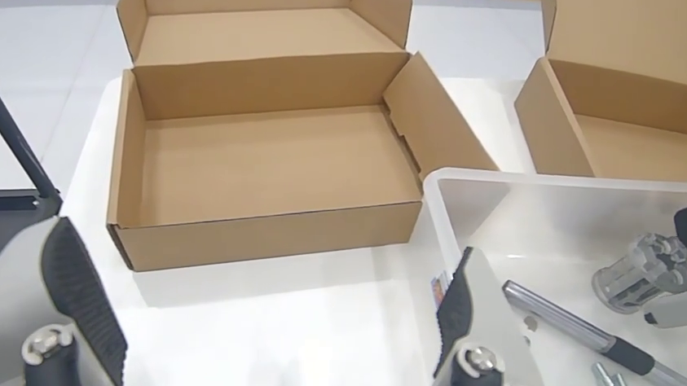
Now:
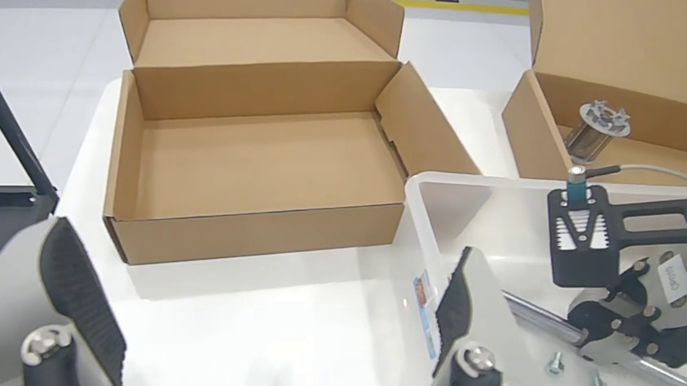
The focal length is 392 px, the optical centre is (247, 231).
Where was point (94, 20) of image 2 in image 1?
[92, 17]
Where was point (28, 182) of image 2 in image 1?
[30, 185]
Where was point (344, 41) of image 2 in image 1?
[349, 32]
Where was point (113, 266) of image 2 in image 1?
[118, 273]
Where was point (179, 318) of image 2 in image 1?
[189, 326]
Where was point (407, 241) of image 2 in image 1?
[425, 240]
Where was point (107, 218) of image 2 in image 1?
[112, 226]
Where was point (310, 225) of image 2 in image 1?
[321, 227]
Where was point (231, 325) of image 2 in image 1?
[243, 331]
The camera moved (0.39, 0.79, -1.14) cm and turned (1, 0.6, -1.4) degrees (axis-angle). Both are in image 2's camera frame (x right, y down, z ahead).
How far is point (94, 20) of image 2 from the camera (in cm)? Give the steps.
Match in image 1: (92, 17)
Lens distortion: small
With the camera's turn undone = (92, 17) rotated by (-1, -0.6, 1.4) degrees = (94, 21)
Shift in y = 21 - 20 = 1 px, too small to triangulate
Depth by eye: about 179.1 cm
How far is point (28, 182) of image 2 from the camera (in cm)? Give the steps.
Match in image 1: (30, 185)
Lens distortion: small
With the camera's turn undone = (30, 185) rotated by (-1, -0.6, 1.4) degrees = (26, 186)
Shift in y = 186 - 182 = 4 px, too small to triangulate
Depth by eye: about 117.7 cm
